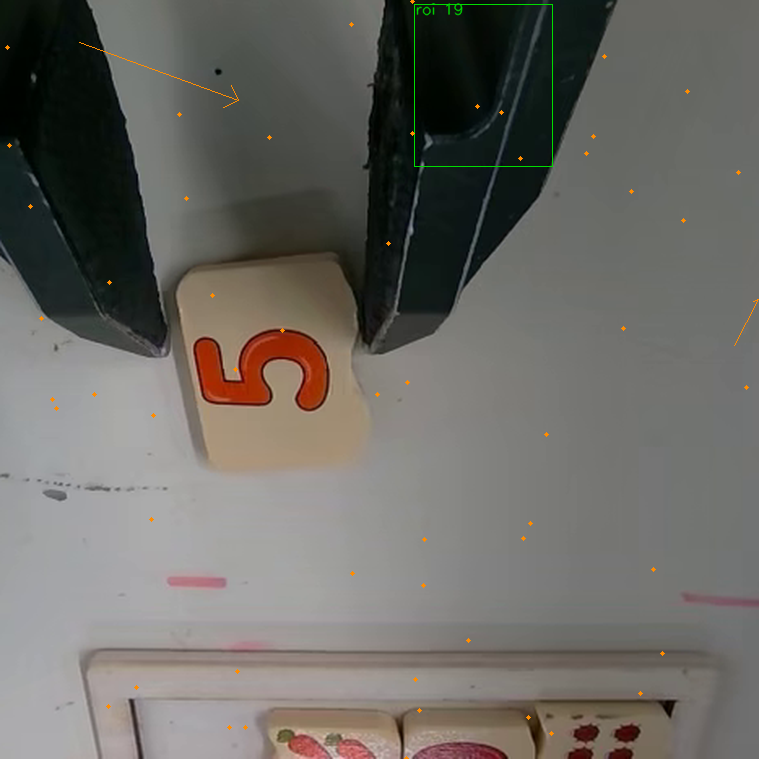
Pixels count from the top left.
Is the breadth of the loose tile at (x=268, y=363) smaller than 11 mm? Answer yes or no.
no
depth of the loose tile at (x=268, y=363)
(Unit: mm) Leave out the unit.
103
